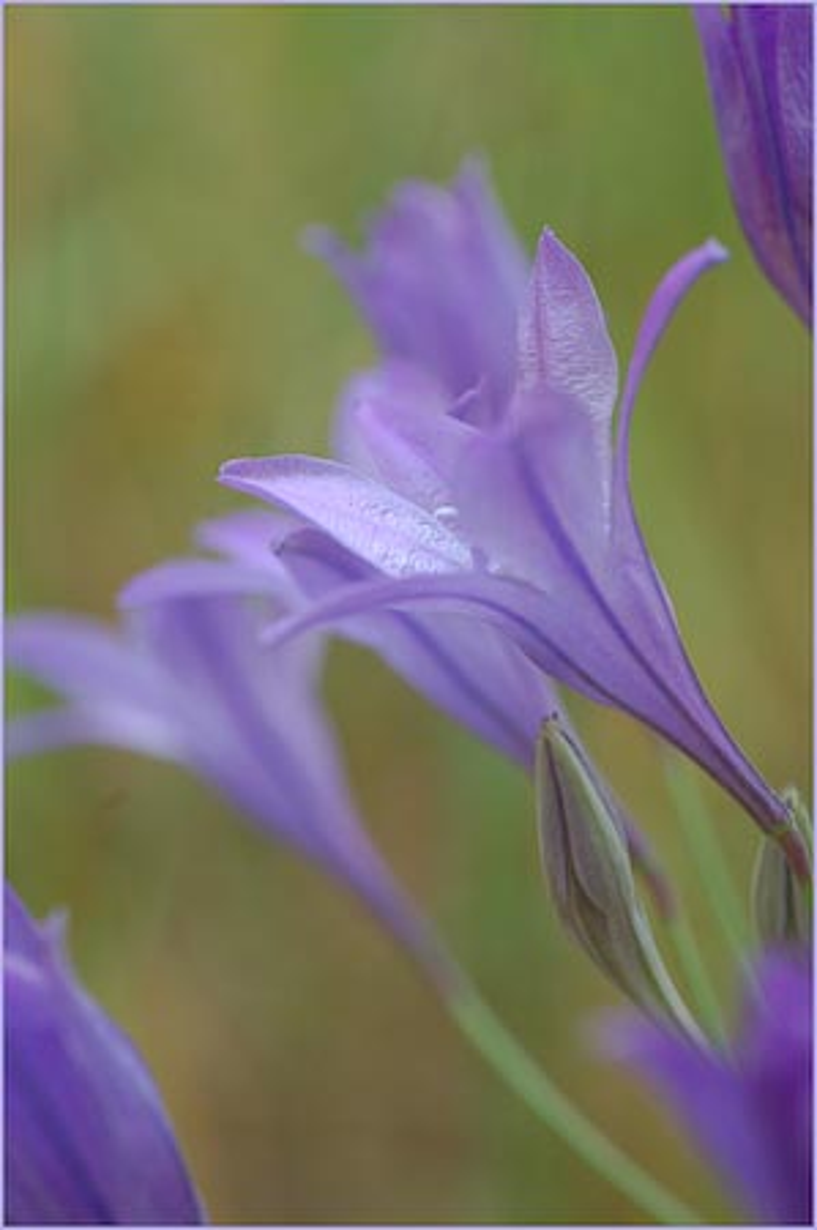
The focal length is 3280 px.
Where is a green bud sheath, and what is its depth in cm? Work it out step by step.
Pixel: (597, 878)
Edges: (542, 728), (698, 1037)
Span in pixels = √((698 - 542)² + (1037 - 728)²) = 346 px
True span ≈ 1.9 cm
Depth = focal length · true span / span in pixels = 3280 · 1.9 / 346 = 18.0 cm
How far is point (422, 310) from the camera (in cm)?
23.6
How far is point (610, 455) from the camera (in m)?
0.176
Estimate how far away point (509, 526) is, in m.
0.173
